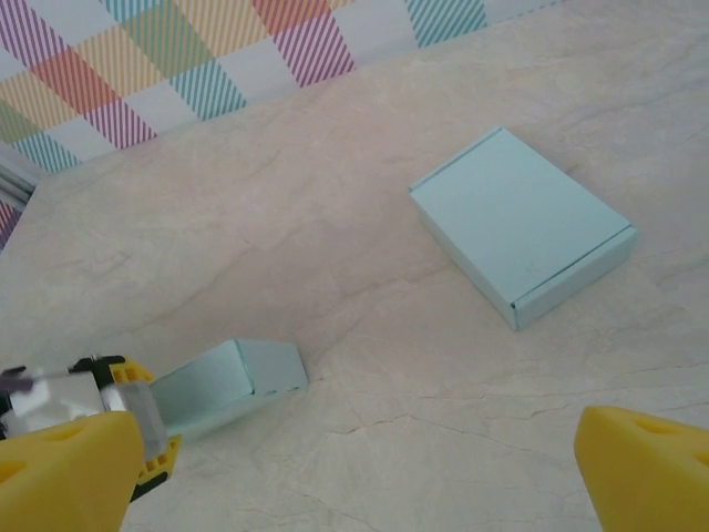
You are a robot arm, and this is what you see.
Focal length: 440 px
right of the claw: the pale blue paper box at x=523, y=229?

yep

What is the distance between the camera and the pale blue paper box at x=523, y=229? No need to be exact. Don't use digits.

thirty-three centimetres

